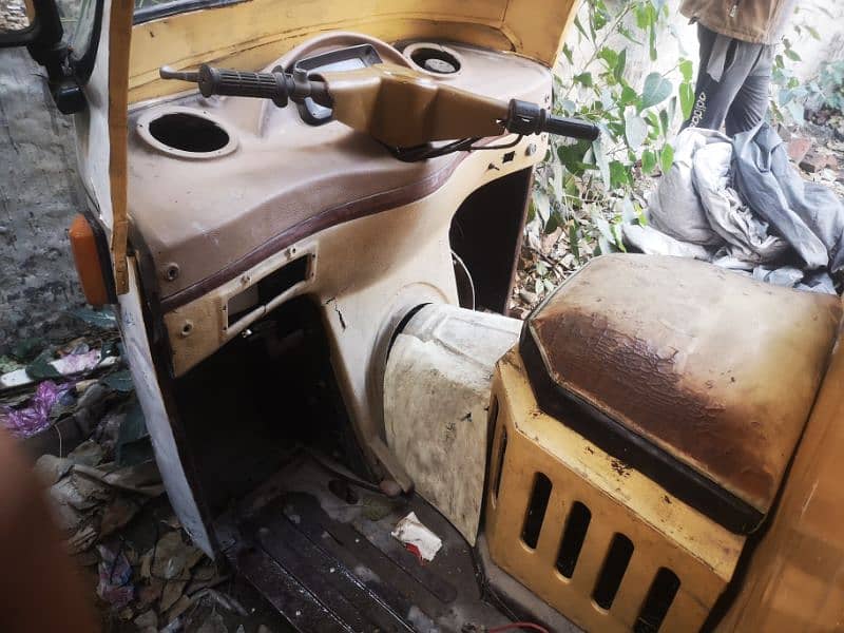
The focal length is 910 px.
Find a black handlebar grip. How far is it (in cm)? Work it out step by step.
Location: (545, 122)
Edge pixels: (507, 114), (599, 134)
Span in the image = sqrt((599 - 507)^2 + (134 - 114)^2) = 94 px
Physical span: about 12.7 cm
Depth = focal length * physical span / span in the image = 910 * 12.7 / 94 = 122.9 cm
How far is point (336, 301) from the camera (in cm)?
134.8
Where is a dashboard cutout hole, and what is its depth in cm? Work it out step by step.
Location: (186, 133)
Edge pixels: (137, 122), (237, 144)
Span in the image = sqrt((237 - 137)^2 + (144 - 122)^2) = 102 px
Physical span: about 13.6 cm
Depth = focal length * physical span / span in the image = 910 * 13.6 / 102 = 121.3 cm
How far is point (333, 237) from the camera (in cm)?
123.9
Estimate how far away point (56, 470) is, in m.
1.54
